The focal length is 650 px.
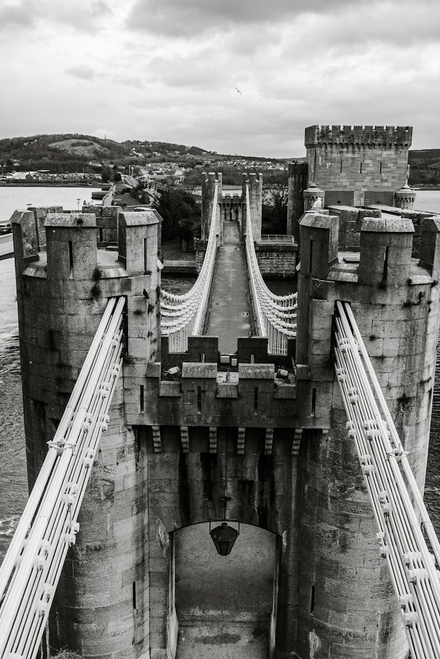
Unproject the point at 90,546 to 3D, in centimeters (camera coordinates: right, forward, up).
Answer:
(-215, 1087, -358)

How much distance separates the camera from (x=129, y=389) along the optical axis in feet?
35.0

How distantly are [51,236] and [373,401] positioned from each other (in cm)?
525

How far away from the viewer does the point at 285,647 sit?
468 inches

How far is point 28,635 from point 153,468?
5458mm

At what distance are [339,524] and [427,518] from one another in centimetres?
490

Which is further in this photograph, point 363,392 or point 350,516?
point 350,516

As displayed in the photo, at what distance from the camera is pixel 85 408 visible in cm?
801

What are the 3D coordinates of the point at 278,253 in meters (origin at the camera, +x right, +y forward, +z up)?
(5.28, 58.45, 6.95)

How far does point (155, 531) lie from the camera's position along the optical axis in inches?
459

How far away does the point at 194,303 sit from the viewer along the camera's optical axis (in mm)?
24783

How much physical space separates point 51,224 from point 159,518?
552cm

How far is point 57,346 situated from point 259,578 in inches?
312

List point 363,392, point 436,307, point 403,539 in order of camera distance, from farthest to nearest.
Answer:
point 436,307 > point 363,392 > point 403,539

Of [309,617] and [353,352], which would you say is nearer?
[353,352]

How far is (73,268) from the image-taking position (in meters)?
9.84

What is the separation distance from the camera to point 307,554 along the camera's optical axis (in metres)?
11.4

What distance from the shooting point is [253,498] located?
11565mm

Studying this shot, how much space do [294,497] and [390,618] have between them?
8.33 feet

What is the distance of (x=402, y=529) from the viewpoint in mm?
6876

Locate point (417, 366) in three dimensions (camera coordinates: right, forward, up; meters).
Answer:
(3.18, 10.42, -0.60)

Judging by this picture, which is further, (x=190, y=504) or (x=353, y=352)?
(x=190, y=504)

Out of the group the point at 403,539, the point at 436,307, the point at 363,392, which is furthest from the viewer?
the point at 436,307
